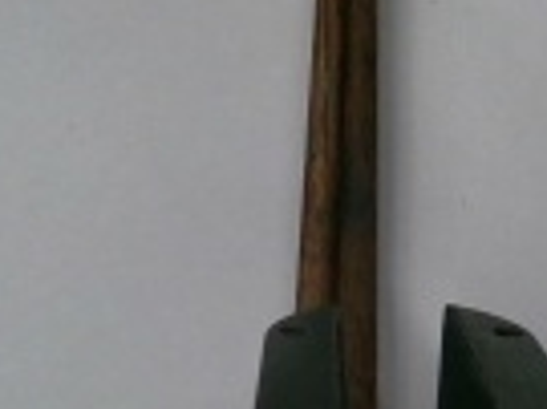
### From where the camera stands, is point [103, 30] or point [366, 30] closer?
Point [366, 30]

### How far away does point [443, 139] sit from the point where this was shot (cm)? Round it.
Roughly 15 centimeters

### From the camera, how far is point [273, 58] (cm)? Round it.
Roughly 18 centimeters

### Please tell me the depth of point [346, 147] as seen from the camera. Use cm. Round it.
Roughly 15 centimeters

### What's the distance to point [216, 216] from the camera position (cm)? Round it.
Roughly 16 centimeters

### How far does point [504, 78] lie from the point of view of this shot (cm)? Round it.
Roughly 16 centimeters

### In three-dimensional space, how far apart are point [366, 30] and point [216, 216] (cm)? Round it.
Roughly 4 centimeters

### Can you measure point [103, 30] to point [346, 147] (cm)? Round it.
Roughly 7 centimeters

